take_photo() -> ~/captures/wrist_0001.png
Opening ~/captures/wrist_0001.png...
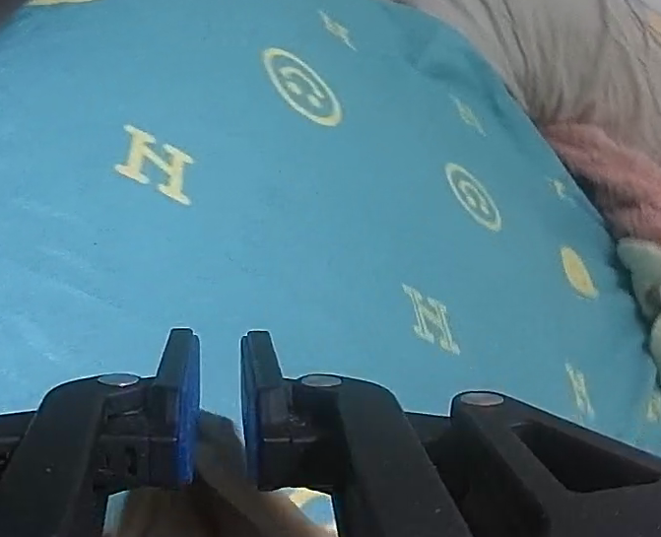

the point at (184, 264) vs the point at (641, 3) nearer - The point at (184, 264)
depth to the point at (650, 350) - 0.788 m
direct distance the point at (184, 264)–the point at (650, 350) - 0.631 m
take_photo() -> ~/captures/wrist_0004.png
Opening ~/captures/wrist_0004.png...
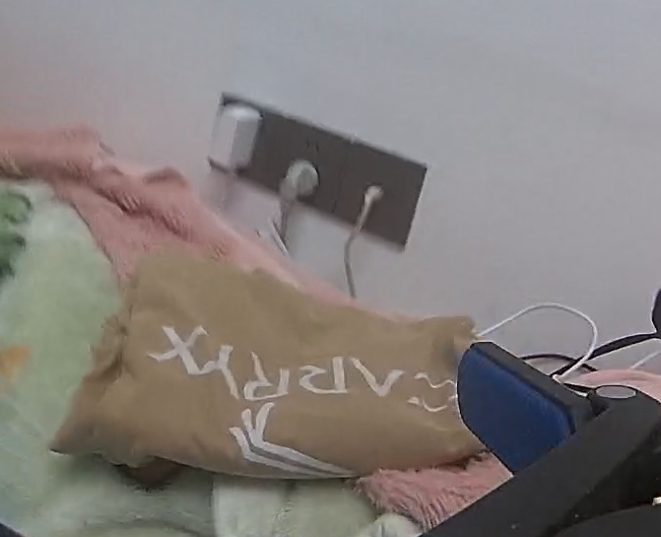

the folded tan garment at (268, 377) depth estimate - 0.448 m
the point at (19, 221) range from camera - 0.656 m
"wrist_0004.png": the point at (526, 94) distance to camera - 0.652 m
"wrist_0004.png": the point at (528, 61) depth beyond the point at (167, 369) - 0.221 m
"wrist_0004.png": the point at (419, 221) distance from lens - 0.739 m
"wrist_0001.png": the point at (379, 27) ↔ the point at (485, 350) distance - 0.454 m
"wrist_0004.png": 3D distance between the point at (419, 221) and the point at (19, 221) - 0.394 m
